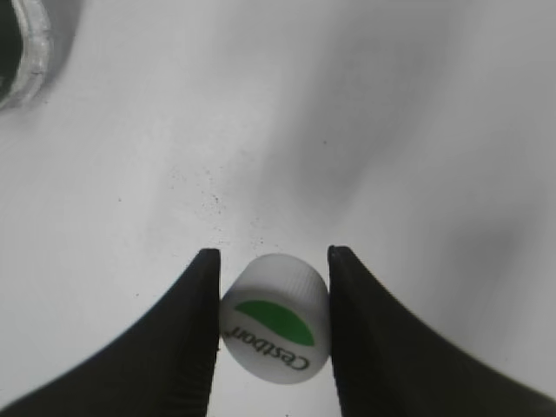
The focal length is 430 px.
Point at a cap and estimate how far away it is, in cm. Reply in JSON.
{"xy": [274, 318], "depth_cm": 10.9}
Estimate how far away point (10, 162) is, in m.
0.172
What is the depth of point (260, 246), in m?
0.174
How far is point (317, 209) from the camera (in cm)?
16.8
